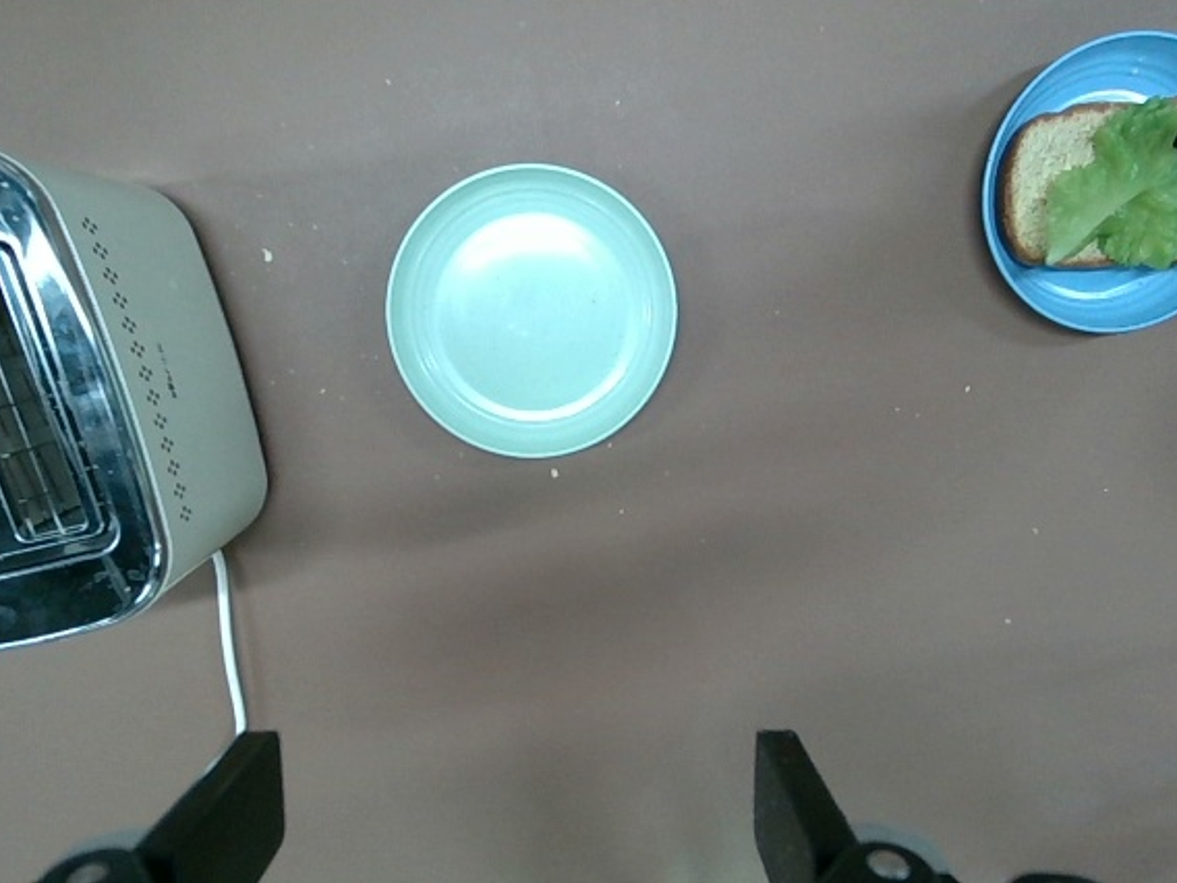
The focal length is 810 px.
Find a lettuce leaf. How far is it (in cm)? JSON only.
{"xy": [1142, 202], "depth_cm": 53.5}
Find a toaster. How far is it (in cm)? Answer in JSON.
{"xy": [61, 305], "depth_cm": 38.6}
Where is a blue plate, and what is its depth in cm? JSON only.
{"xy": [1134, 63], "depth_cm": 55.2}
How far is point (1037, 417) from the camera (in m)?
0.603
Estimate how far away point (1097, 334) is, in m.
0.593
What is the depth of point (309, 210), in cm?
55.3
